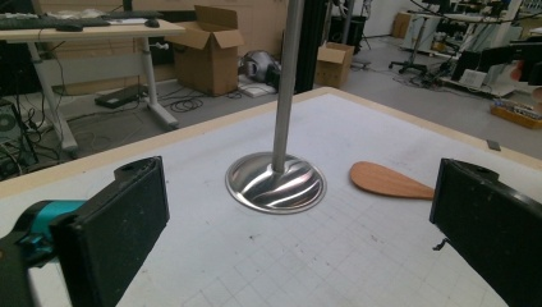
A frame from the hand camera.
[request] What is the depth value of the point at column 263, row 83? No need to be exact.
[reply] 104 inches
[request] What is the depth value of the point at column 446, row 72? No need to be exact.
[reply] 130 inches
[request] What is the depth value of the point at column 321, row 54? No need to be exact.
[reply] 106 inches
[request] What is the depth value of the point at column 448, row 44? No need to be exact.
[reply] 148 inches
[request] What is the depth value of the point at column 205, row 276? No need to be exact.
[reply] 11 inches
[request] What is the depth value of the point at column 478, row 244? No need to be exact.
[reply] 3 inches
